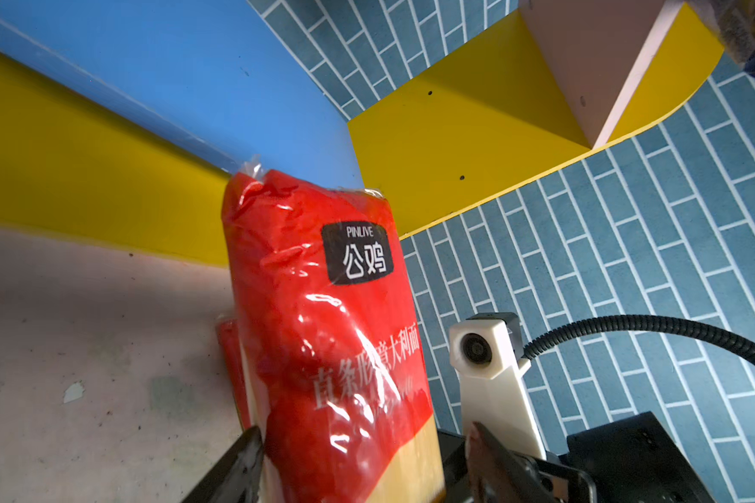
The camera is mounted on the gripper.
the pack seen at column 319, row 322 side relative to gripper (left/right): left
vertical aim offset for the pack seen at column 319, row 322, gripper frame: 3.1 cm up
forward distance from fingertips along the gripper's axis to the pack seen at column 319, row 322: 1.5 cm
